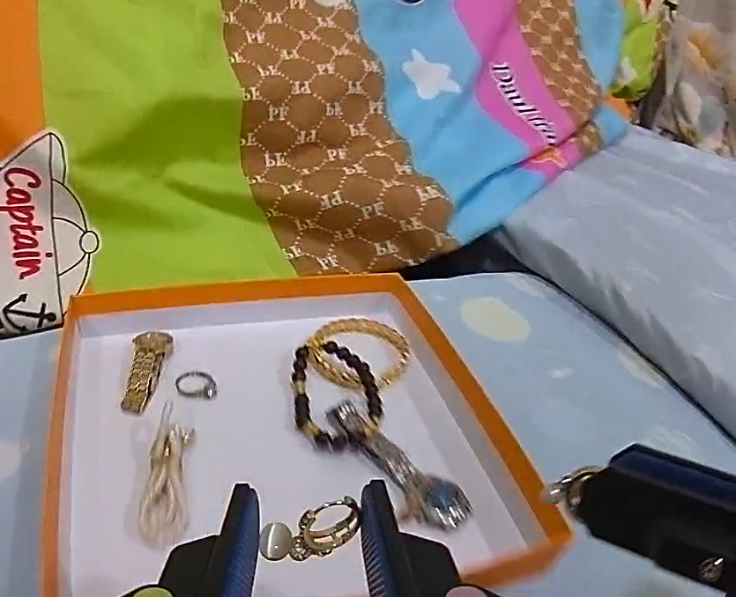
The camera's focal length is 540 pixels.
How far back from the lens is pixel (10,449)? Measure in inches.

around 8.4 inches

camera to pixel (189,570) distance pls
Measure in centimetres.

around 8.2 centimetres

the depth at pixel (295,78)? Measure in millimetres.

around 415 millimetres

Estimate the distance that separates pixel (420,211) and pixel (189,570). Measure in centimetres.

around 36.6 centimetres

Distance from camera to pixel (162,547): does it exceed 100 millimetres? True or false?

true

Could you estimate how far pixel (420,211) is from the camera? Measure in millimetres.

around 422 millimetres

